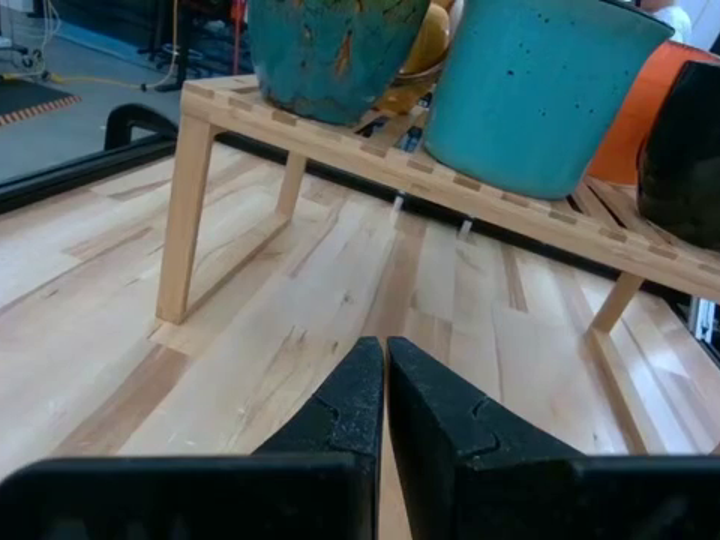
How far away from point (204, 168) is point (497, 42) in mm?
184

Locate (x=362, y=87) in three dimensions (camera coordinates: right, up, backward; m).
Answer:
(0.001, 0.104, -0.277)

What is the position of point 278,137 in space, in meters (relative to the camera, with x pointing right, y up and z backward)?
(-0.048, 0.077, -0.281)

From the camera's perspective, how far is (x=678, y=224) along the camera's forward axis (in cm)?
30.3

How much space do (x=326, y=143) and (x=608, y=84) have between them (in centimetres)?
15.1

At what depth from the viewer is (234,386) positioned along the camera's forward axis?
1.059 feet

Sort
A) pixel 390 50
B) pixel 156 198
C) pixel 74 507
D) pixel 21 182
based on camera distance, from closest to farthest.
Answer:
pixel 74 507, pixel 390 50, pixel 21 182, pixel 156 198

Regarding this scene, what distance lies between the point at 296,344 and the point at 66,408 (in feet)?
0.545

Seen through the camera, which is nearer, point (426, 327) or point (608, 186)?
point (608, 186)

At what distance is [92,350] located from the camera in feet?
1.018

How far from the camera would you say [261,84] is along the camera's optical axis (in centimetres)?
28.3

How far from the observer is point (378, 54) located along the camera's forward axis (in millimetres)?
265

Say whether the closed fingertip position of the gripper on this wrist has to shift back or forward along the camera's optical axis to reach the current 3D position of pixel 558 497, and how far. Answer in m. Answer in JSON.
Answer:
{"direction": "back", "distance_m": 0.071}

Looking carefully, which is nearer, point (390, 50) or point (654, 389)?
point (390, 50)

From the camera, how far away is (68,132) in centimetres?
306.9

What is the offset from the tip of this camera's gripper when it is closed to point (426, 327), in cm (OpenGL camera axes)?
(5.8, -3.5, -36.0)

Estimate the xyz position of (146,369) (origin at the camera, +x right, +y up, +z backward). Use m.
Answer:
(-0.140, -0.065, -0.310)

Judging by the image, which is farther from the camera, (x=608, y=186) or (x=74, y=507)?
(x=608, y=186)

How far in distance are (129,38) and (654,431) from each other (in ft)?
20.086

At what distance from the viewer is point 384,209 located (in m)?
0.738

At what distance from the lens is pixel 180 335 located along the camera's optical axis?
0.350 metres

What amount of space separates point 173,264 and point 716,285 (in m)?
0.335

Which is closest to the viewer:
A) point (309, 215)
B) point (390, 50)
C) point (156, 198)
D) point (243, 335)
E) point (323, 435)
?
point (323, 435)

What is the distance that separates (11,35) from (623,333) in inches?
215.79

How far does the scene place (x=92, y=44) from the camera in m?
5.234

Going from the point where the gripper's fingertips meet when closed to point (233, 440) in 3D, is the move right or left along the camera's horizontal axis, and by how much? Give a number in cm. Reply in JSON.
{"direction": "left", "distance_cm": 8.1}

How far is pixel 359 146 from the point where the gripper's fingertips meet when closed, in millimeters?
192
